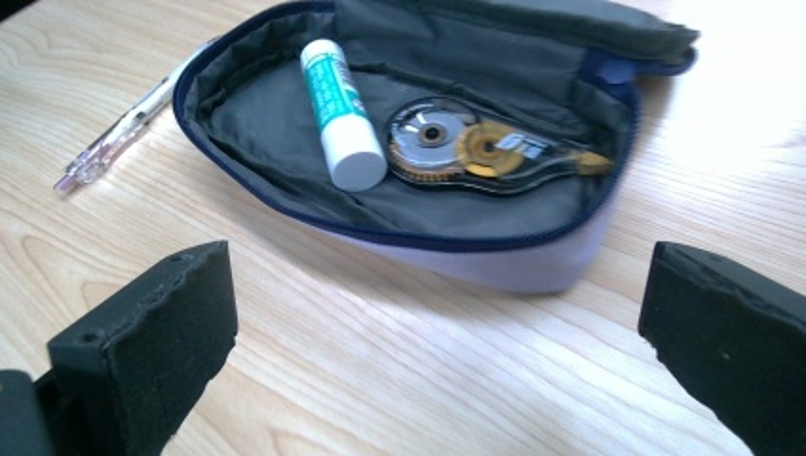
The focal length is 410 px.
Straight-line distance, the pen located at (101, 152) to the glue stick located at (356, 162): 16.7 cm.
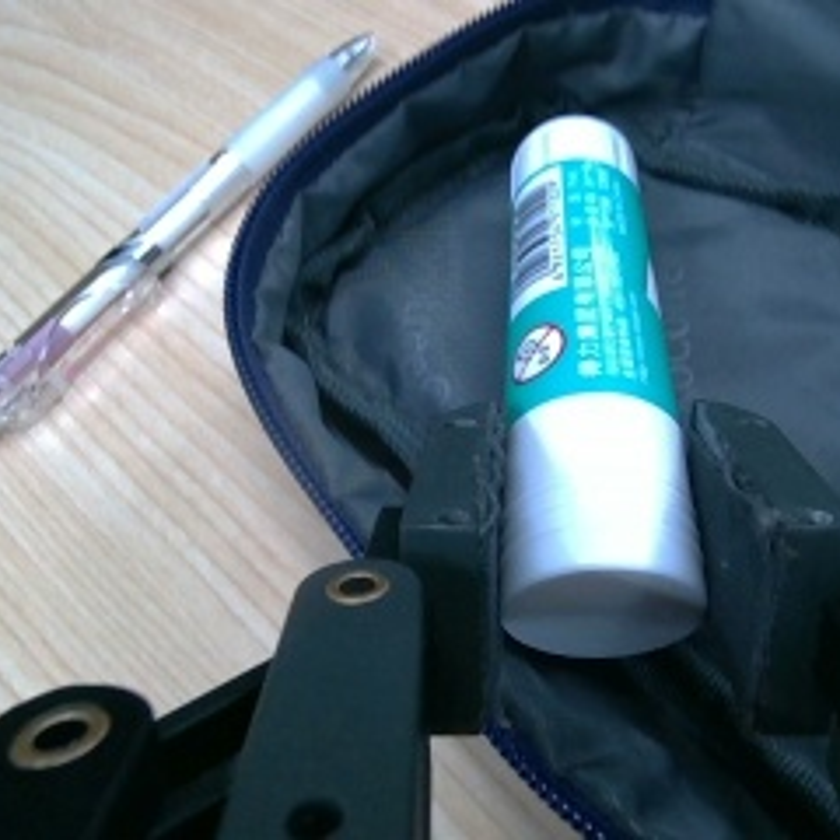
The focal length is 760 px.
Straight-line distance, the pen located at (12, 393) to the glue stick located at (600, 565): 15.5 cm.
